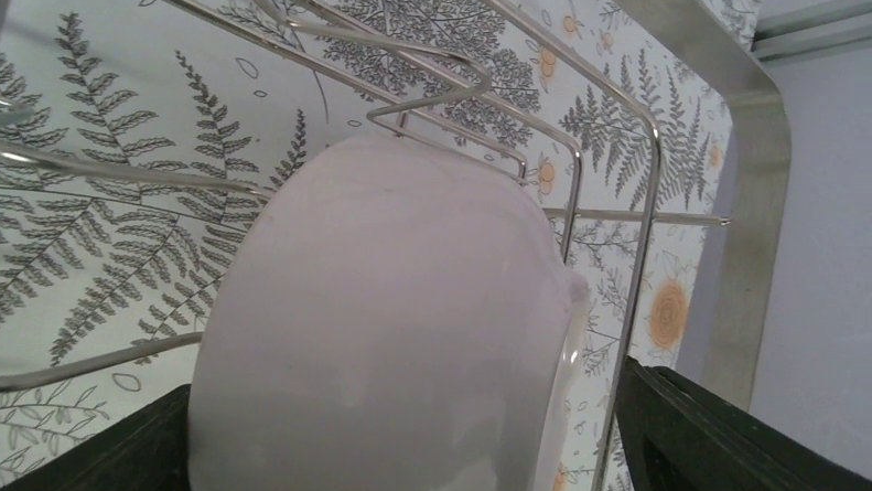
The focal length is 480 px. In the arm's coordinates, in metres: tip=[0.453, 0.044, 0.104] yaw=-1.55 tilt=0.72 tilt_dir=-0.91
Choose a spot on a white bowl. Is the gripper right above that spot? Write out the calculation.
White bowl: pixel (400, 326)
Where the gripper would land: (416, 409)
Offset right in the image: about -0.011 m
Offset up in the image: about 0.020 m
Image right, in the arm's axes = (cos(yaw), sin(yaw)) = (cos(-1.55), sin(-1.55)) = (0.021, -1.000)
Image up, in the arm's axes = (-sin(yaw), cos(yaw)) = (1.000, 0.021)
Move = offset right * image right + offset up * image up = -0.011 * (0.021, -1.000) + 0.020 * (1.000, 0.021) = (0.020, 0.011) m
New position = tip + move = (0.453, 0.044) + (0.020, 0.011) = (0.473, 0.055) m
Length of the move = sqrt(0.020^2 + 0.011^2) = 0.023 m
Lined up (within 0.02 m)? 0.023 >= 0.02, so no
